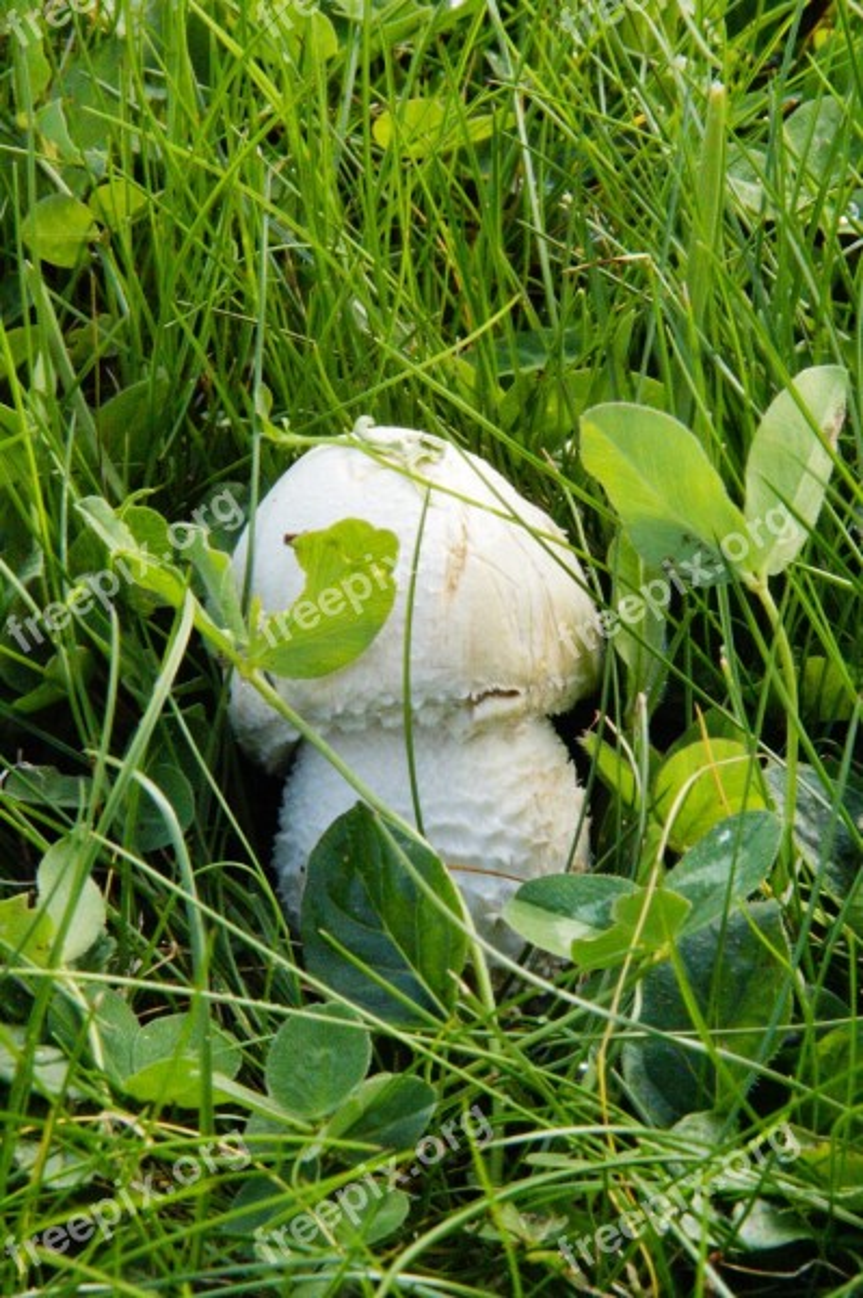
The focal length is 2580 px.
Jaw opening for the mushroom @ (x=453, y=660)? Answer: 0.060 meters
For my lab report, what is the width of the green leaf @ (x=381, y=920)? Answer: 0.025 meters
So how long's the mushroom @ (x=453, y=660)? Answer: 0.085 meters
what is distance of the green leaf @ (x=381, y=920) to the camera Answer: 0.398 meters
